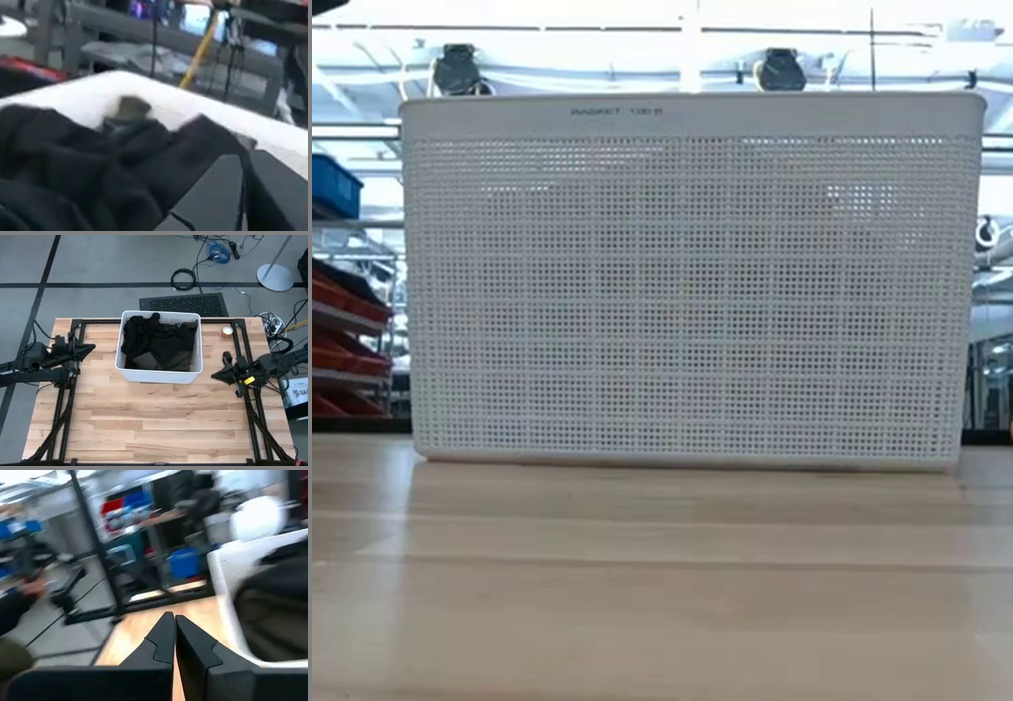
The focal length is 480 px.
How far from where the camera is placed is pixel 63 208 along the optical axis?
303 mm

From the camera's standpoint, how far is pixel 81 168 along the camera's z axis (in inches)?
12.61

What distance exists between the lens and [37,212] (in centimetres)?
29.1

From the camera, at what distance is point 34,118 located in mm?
400

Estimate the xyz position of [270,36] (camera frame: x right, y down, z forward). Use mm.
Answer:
(282, -192, 1122)

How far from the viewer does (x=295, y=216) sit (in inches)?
2.82

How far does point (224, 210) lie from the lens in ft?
0.24

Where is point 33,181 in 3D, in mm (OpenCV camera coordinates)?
(-77, 42, 320)

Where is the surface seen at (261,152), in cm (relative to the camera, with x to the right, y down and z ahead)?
(2.4, 0.8, 10.3)

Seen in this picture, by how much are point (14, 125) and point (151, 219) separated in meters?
0.15

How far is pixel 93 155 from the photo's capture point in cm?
33.2

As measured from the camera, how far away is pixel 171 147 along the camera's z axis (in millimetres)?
388

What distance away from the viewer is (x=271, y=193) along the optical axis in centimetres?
8.2
